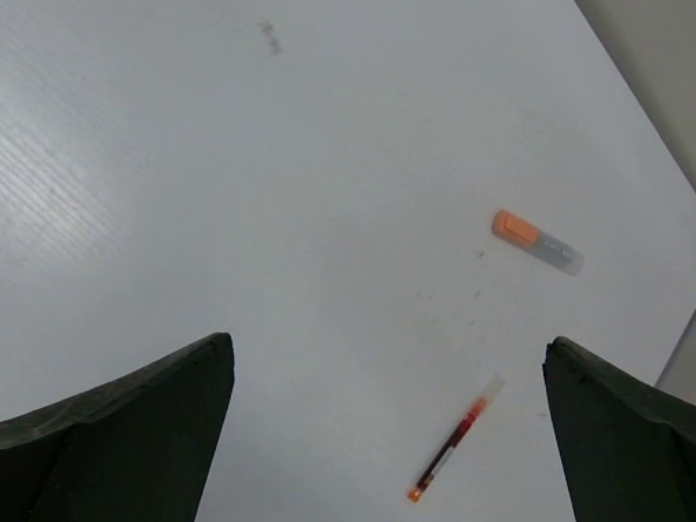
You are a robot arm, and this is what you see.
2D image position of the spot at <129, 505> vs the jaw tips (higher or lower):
lower
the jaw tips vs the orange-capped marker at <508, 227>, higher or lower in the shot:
lower
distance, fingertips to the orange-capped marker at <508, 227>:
389 millimeters
